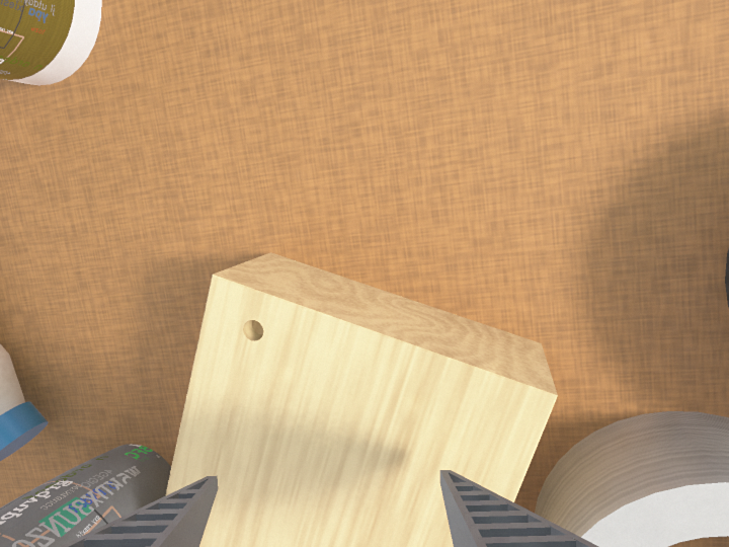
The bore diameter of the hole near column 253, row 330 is 7 millimeters.
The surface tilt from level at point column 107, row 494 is 83 degrees.
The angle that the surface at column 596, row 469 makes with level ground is 90 degrees.
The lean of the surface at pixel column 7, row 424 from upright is 31 degrees.
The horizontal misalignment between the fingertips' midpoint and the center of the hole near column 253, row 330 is 50 millimeters.
